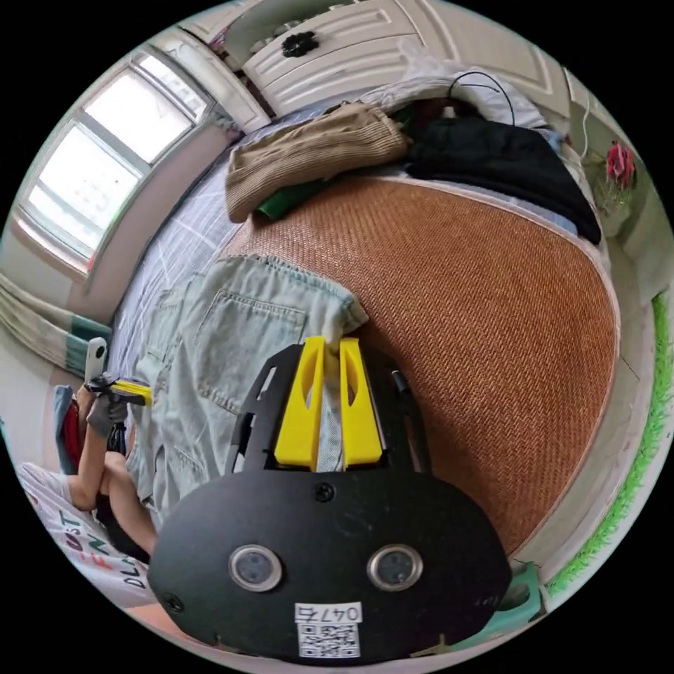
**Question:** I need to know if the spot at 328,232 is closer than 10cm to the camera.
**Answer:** no

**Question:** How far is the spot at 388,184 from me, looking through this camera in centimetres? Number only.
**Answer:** 20.0

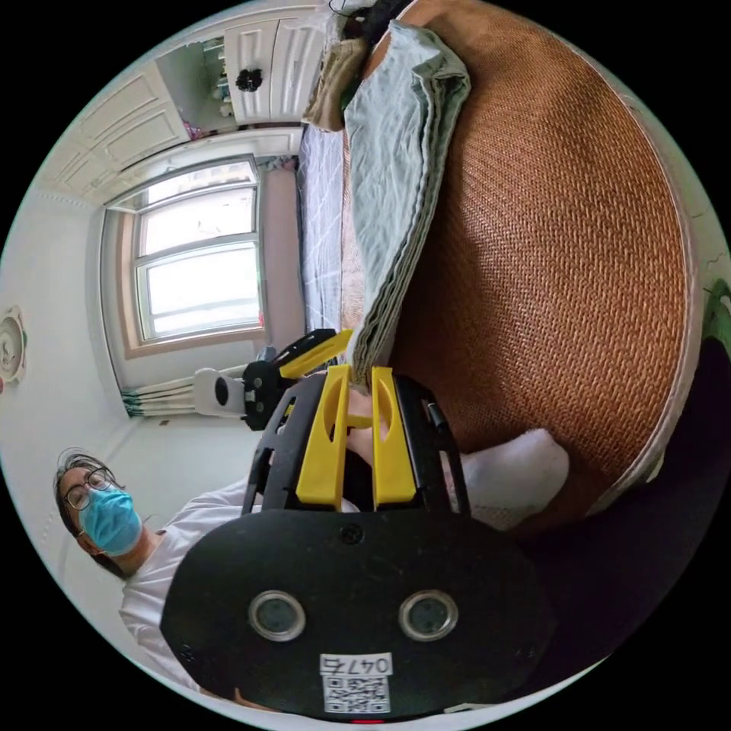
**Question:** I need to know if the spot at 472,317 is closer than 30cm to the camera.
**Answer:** yes

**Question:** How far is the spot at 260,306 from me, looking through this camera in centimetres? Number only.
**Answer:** 163.5

